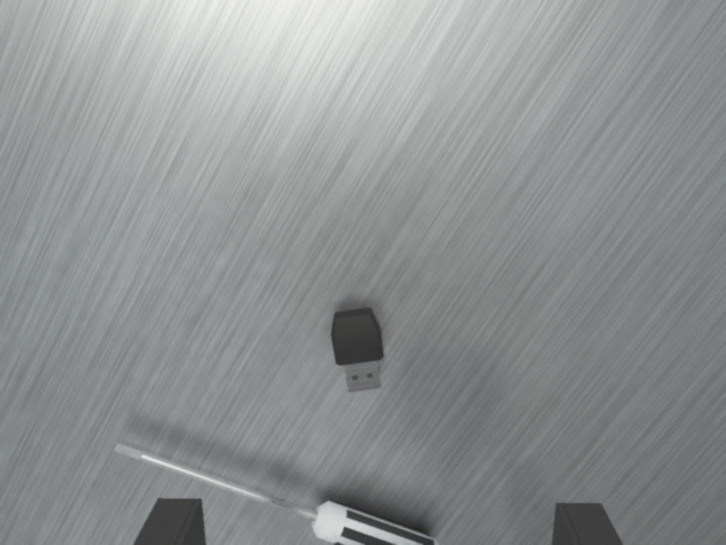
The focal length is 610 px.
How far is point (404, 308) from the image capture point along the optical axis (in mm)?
218

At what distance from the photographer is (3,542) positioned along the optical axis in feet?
0.805

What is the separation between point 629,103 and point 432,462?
0.480 ft

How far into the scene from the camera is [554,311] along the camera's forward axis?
21.9 centimetres

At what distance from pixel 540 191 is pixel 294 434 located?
0.413 feet

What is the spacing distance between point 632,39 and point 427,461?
164mm

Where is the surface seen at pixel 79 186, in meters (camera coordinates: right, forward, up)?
(-0.093, 0.202, 0.028)

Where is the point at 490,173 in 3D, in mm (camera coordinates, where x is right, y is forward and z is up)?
(42, 203, 33)

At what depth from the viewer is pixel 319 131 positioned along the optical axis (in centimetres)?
19.8

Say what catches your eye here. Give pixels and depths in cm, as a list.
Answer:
- plug (357,348): 21.3 cm
- screwdriver (323,518): 23.1 cm

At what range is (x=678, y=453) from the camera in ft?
0.784

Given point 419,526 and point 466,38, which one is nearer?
point 466,38

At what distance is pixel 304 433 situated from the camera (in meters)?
0.233

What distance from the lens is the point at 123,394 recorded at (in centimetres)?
22.6

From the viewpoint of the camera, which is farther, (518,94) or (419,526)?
(419,526)

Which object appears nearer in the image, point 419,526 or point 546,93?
point 546,93

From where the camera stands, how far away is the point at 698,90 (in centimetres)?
19.6
